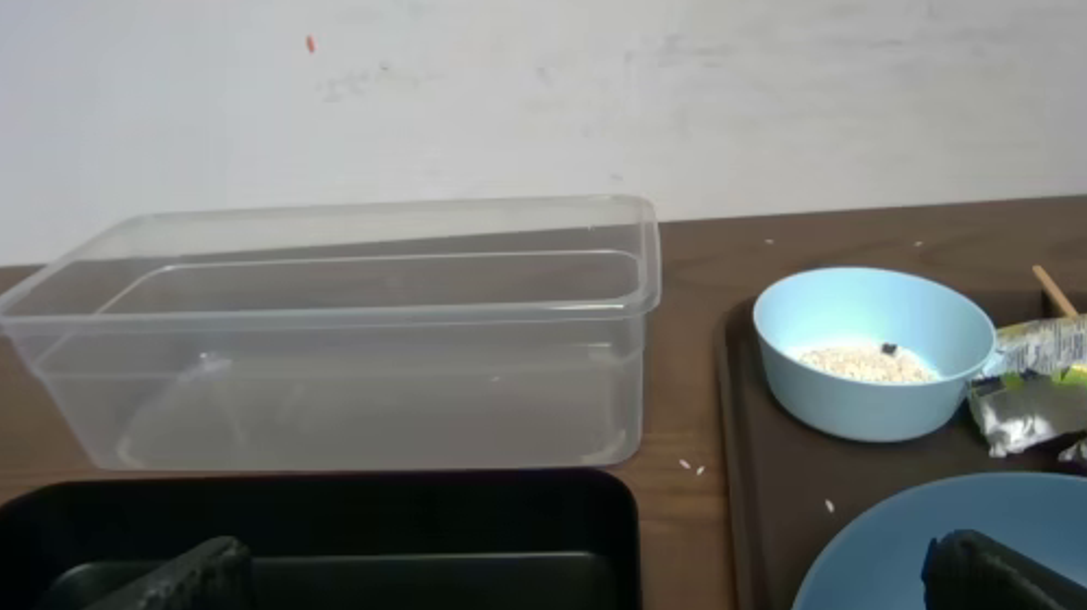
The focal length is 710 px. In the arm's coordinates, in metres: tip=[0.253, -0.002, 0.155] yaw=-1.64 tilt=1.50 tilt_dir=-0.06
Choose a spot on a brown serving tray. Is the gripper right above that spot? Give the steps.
Brown serving tray: at (798, 469)
Going straight down, the gripper lands: below the picture
Error right in the picture ≈ 0.095 m
Error up in the picture ≈ 0.197 m
Picture right, in the arm's axes = (cos(yaw), sin(yaw)) = (cos(-1.64), sin(-1.64)) = (-0.069, -0.998)
Picture up, in the arm's axes = (-sin(yaw), cos(yaw)) = (0.998, -0.069)
Move = error right × picture right + error up × picture up = 0.095 × (-0.069, -0.998) + 0.197 × (0.998, -0.069) = (0.190, -0.108) m
New position = tip + move = (0.253, -0.002) + (0.190, -0.108) = (0.443, -0.110) m
Length of the move = √(0.190² + (-0.108)²) = 0.219 m
Lined up (within 0.02 m)? 0.219 ≥ 0.02, so no
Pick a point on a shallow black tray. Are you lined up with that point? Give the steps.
Shallow black tray: at (449, 580)
Going straight down, the gripper lands: below the picture
Error right in the picture ≈ -0.067 m
Error up in the picture ≈ 0.137 m
Picture right, in the arm's axes = (cos(yaw), sin(yaw)) = (cos(-1.64), sin(-1.64)) = (-0.069, -0.998)
Picture up, in the arm's axes = (-sin(yaw), cos(yaw)) = (0.998, -0.069)
Move = error right × picture right + error up × picture up = -0.067 × (-0.069, -0.998) + 0.137 × (0.998, -0.069) = (0.141, 0.057) m
New position = tip + move = (0.253, -0.002) + (0.141, 0.057) = (0.394, 0.055) m
Length of the move = √(0.141² + 0.057²) = 0.152 m
Lined up (within 0.02 m)? 0.152 ≥ 0.02, so no
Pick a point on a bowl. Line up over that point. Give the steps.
Bowl: at (833, 306)
Going straight down, the gripper lands: below the picture
Error right in the picture ≈ 0.137 m
Error up in the picture ≈ 0.301 m
Picture right, in the arm's axes = (cos(yaw), sin(yaw)) = (cos(-1.64), sin(-1.64)) = (-0.069, -0.998)
Picture up, in the arm's axes = (-sin(yaw), cos(yaw)) = (0.998, -0.069)
Move = error right × picture right + error up × picture up = 0.137 × (-0.069, -0.998) + 0.301 × (0.998, -0.069) = (0.291, -0.157) m
New position = tip + move = (0.253, -0.002) + (0.291, -0.157) = (0.544, -0.159) m
Length of the move = √(0.291² + (-0.157)²) = 0.331 m
Already lined up (within 0.02 m)? 0.331 ≥ 0.02, so no
